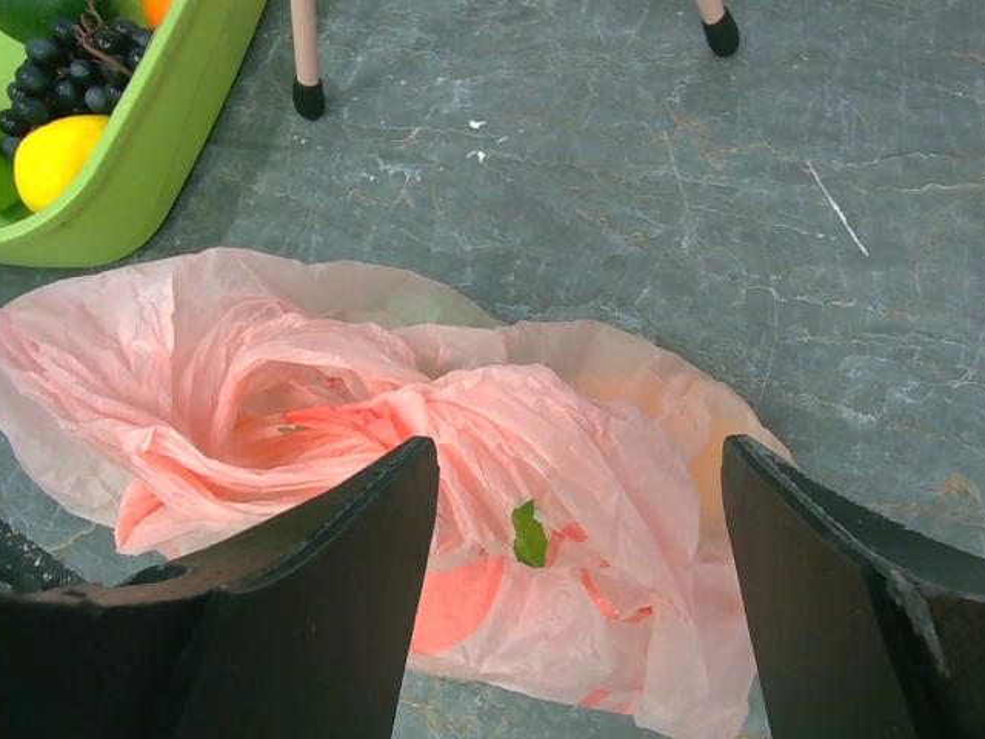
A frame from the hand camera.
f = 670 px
<question>Quick question: the bag at 196,384 or the lemon at 56,147, which is closer to the gripper's fingertips?</question>
<answer>bag</answer>
<question>which direction should the gripper slide sideways so it gets farther from the lime-green plastic tub at 100,222?</question>
<answer>right</answer>
<question>To reach the lime-green plastic tub at 100,222 in this image, which way should the bag at 196,384 go vertically?</question>
<answer>up</answer>
<question>The lime-green plastic tub at 100,222 is the target. Does the bag at 196,384 need to go farther from the camera or closer to it to reach it? Answer with one word.</question>
<answer>farther</answer>
